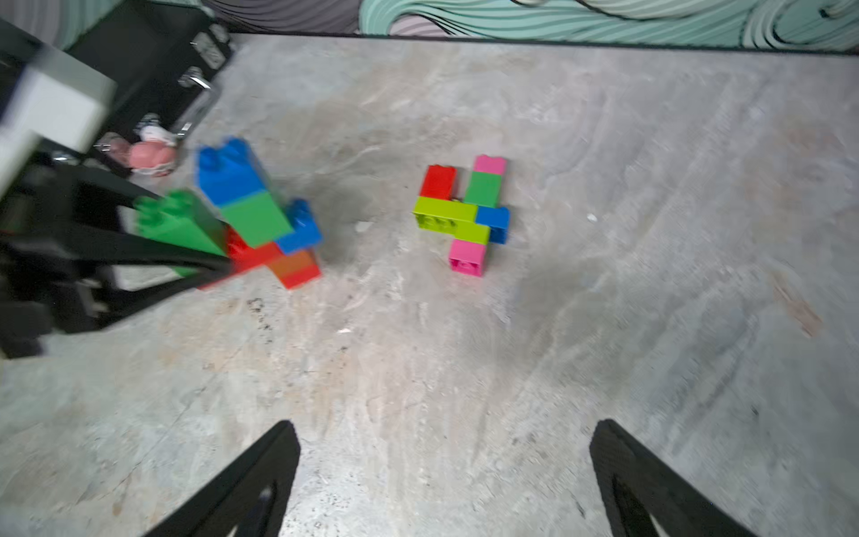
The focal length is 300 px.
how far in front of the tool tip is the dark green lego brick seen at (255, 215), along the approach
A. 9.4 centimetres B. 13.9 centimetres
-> B. 13.9 centimetres
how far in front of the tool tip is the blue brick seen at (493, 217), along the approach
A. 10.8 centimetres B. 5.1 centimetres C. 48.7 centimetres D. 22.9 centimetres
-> D. 22.9 centimetres
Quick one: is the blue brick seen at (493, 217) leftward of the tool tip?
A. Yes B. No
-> B. No
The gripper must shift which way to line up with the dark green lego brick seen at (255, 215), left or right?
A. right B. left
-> B. left
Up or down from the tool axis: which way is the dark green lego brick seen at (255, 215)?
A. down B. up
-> B. up
